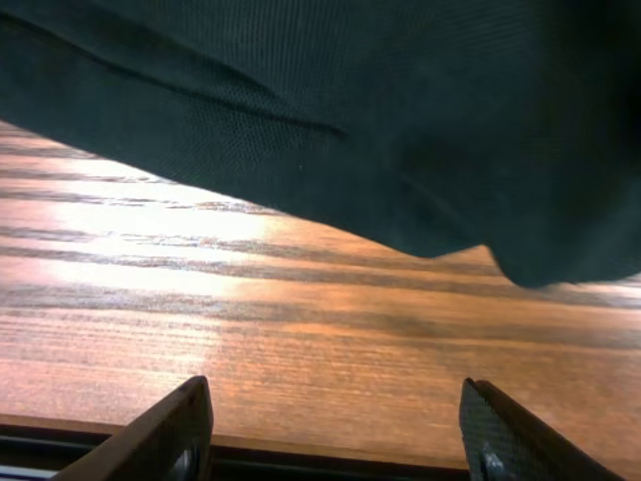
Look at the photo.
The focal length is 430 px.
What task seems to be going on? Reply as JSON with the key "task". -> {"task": "handling a dark cloth, possibly to fold or flatten it"}
Do you think the spot at [594, 306] or the spot at [528, 124] is closer to the camera? -> I'd say the spot at [528, 124].
Q: distance between the spot at [191, 342] and the garment @ [457, 120]? -> Around 119 mm.
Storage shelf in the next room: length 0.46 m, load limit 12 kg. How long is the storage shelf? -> 0.46 m
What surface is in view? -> It is a shiny brown wooden surface with dark grain.
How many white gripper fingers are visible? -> Two gripper fingers are visible, but they are black, not white.
What's the depth to the garment @ [457, 120]? -> Somewhere near 101 mm.
Say whether the spot at [191, 342] is located less than 70 mm from the camera that shot this. (Y/N) -> N
